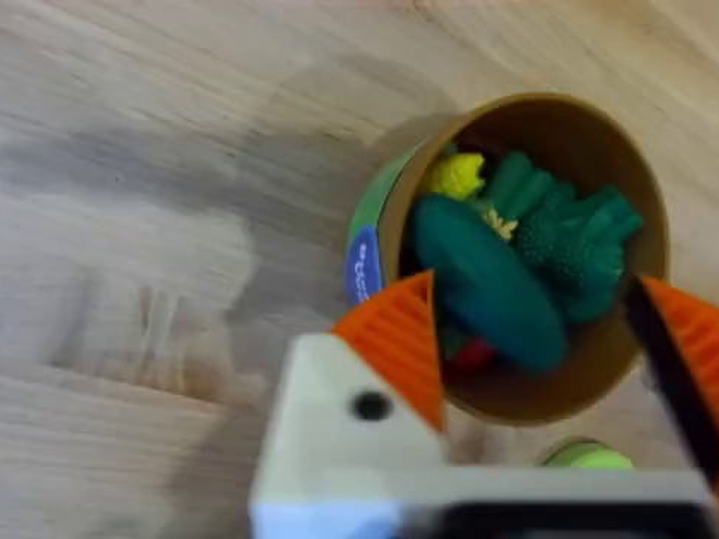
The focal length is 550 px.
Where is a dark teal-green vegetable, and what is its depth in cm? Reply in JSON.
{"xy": [486, 285], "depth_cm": 20.7}
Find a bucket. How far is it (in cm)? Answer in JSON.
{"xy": [628, 165], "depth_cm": 24.3}
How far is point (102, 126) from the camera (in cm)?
24.1
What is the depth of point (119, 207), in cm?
24.6
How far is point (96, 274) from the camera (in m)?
0.244
